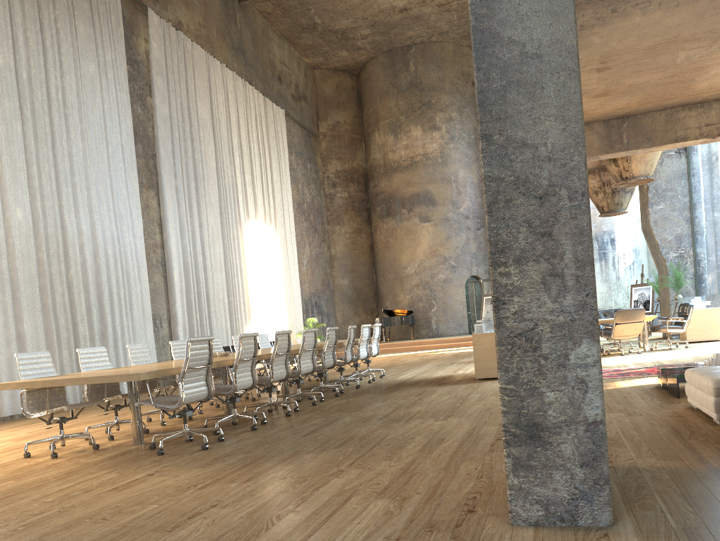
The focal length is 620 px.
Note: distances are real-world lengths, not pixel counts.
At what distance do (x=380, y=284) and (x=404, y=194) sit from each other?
379 cm

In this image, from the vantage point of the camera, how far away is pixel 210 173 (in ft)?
55.1

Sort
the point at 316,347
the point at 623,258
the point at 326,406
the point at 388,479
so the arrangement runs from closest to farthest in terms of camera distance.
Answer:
the point at 388,479
the point at 326,406
the point at 316,347
the point at 623,258

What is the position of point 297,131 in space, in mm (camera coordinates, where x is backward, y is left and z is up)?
(-23858, 2312, 5072)

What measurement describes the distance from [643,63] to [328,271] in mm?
18201

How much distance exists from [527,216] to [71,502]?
11.0 feet

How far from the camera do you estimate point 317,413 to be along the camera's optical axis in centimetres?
729

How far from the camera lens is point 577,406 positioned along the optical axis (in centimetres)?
270

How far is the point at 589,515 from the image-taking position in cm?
265

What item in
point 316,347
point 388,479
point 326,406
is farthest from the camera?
point 316,347

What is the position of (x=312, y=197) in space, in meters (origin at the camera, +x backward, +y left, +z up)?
(-24.61, 1.82, 2.76)

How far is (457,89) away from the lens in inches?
988

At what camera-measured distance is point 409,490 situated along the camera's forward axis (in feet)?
11.5

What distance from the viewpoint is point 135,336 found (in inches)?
506

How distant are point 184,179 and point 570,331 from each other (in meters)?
14.1

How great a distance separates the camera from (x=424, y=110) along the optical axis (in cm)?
2482

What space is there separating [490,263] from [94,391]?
18.1 feet

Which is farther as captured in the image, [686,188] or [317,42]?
[317,42]

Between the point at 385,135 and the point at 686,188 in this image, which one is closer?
the point at 686,188

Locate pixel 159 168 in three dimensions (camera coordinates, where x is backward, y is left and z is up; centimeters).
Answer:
(-1472, 461, 232)

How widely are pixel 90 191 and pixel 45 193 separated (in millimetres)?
1128

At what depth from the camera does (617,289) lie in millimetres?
22580

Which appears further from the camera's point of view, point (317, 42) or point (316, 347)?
point (317, 42)
